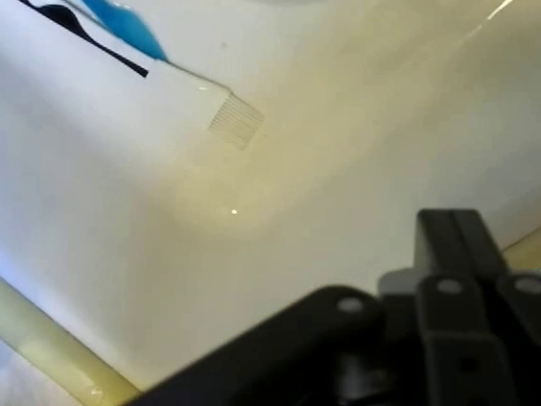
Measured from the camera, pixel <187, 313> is 0.52 m away.
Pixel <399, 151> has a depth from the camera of 0.49 m.
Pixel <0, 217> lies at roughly 0.46 m from the camera.
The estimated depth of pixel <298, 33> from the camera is 0.50 m.
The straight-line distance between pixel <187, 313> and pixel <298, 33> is 0.22 m.
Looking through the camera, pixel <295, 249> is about 0.51 m away.
